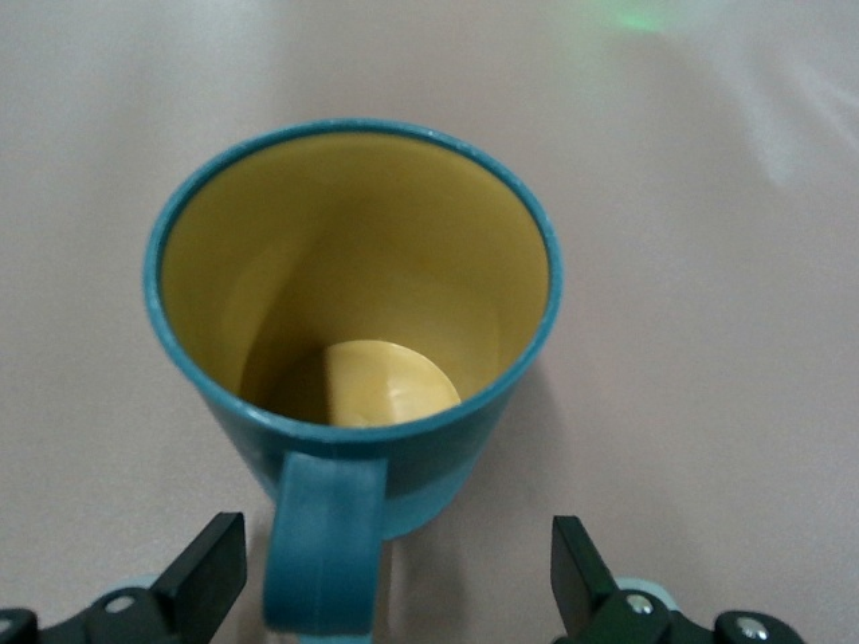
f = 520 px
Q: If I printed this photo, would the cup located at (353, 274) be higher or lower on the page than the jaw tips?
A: higher
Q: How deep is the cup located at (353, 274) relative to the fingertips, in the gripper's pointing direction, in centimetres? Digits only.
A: 0.5
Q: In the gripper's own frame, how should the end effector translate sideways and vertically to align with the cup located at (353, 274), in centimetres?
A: left 1.5 and up 7.9
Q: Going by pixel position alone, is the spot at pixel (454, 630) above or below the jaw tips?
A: below
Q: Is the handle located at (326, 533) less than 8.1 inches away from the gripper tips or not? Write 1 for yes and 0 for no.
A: 1
